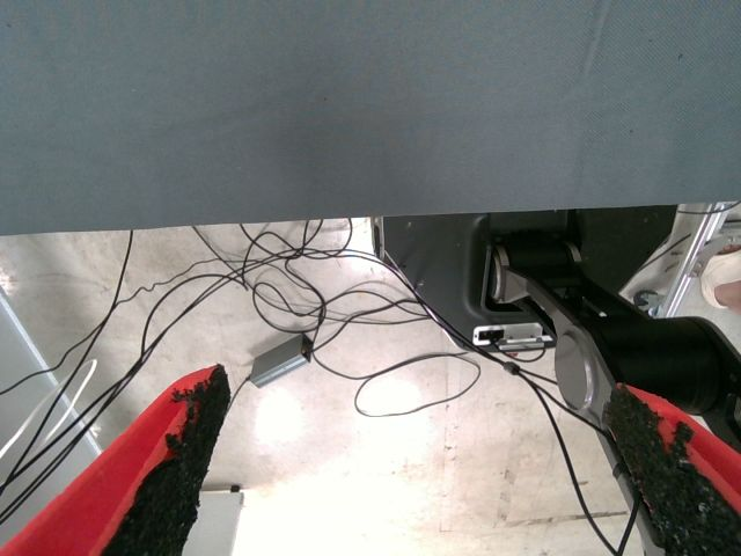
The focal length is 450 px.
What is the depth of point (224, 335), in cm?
139.5
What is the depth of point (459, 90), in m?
0.218
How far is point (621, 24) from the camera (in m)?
0.205
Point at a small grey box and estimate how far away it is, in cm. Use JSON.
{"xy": [292, 353], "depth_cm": 137.6}
